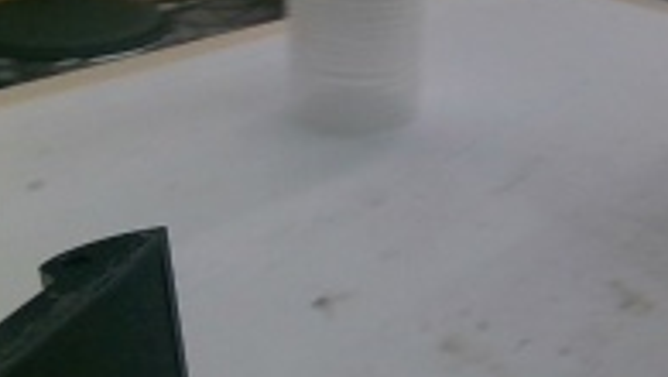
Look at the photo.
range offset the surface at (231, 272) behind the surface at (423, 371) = 0.05 m
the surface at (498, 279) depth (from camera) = 0.28 m
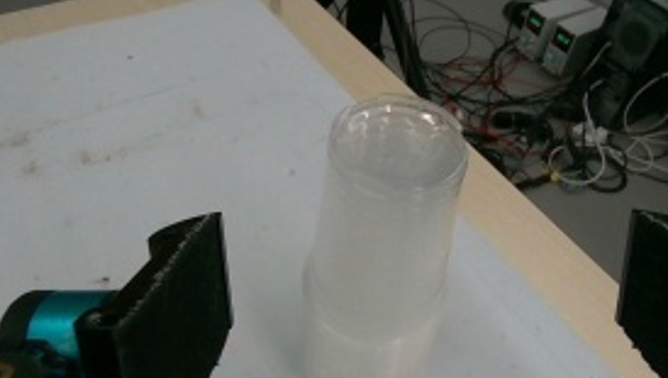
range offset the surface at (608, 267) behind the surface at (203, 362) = 1.08 m
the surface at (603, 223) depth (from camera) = 1.26 m
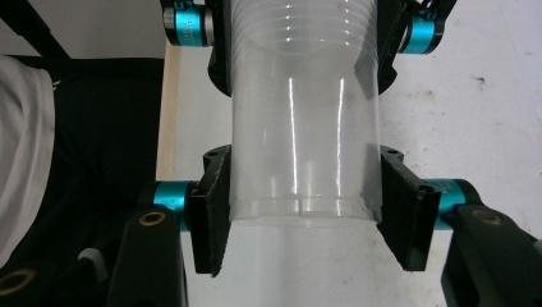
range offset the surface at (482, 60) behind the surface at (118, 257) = 0.19 m
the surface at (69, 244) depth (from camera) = 0.30 m
